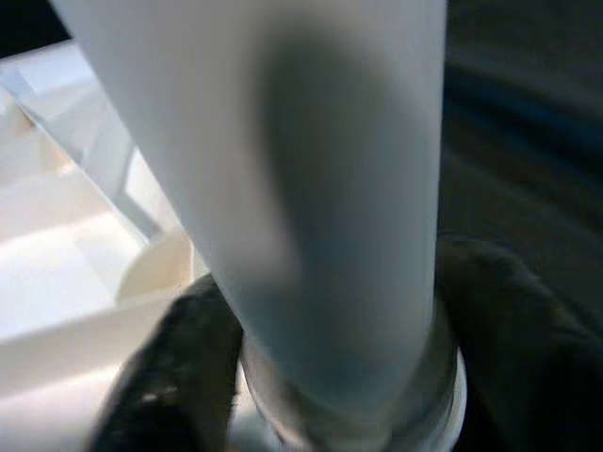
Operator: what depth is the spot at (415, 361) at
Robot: 6.6 cm
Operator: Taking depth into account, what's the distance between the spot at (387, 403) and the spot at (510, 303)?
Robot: 2.7 cm
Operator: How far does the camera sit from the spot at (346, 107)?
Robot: 3.9 cm
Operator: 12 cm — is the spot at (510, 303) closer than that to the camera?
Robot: yes
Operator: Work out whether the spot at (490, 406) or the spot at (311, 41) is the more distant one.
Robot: the spot at (490, 406)
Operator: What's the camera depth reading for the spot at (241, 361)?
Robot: 7.4 cm
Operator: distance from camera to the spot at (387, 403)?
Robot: 6.7 cm
